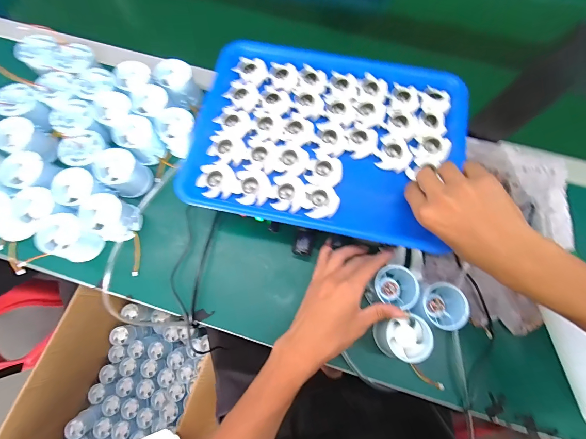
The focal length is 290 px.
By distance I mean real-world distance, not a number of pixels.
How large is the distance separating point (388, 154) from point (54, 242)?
441 mm

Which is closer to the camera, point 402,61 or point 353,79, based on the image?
point 353,79

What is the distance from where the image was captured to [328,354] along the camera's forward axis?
29.9cm

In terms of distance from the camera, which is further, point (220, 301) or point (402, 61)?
point (402, 61)

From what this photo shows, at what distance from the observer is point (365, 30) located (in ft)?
2.128

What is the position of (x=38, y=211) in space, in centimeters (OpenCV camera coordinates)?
(-34.4, -1.1, 39.0)

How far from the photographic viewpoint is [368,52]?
67.1 cm

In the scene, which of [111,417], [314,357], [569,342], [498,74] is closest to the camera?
[314,357]

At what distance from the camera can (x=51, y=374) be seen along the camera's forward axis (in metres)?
0.683

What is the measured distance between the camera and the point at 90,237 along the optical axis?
383 millimetres

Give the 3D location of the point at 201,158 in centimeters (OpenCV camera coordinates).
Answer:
(-11.4, -7.7, 36.2)

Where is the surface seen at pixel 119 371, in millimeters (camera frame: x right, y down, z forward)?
(-524, 458, 870)

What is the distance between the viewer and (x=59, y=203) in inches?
14.71

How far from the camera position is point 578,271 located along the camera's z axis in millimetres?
241

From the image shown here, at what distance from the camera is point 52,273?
40.1cm

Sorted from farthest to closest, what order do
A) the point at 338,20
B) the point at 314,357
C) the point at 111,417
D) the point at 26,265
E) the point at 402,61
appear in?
the point at 111,417
the point at 338,20
the point at 402,61
the point at 26,265
the point at 314,357

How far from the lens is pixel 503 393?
0.356 meters

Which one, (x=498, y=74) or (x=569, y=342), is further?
(x=498, y=74)

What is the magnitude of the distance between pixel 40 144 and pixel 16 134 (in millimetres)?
41

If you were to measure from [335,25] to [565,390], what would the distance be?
0.793 meters

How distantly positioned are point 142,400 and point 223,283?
2.364 feet

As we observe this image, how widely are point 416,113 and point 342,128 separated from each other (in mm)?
99
